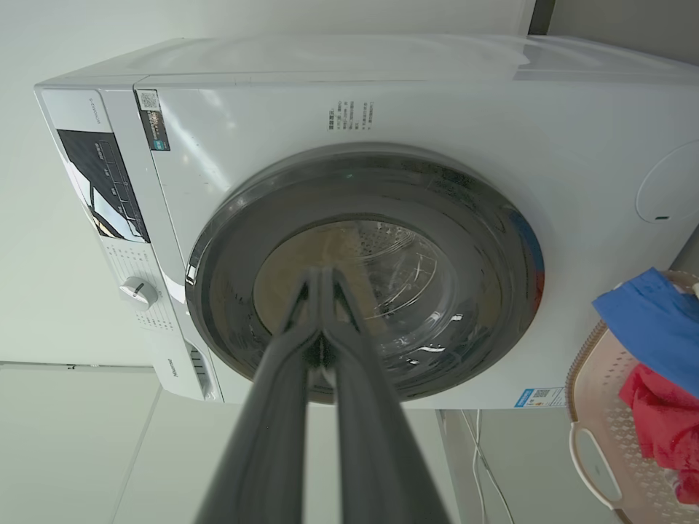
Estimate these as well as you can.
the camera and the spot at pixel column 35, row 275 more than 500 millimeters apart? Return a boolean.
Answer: true
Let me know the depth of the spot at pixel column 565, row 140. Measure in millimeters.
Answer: 410 millimeters
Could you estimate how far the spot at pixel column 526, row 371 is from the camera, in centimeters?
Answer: 67.4 centimeters
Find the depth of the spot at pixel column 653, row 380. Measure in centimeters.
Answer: 49.8 centimeters
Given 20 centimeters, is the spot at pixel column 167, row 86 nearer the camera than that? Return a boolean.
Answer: false
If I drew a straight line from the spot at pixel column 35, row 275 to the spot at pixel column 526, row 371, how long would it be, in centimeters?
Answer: 158.2 centimeters
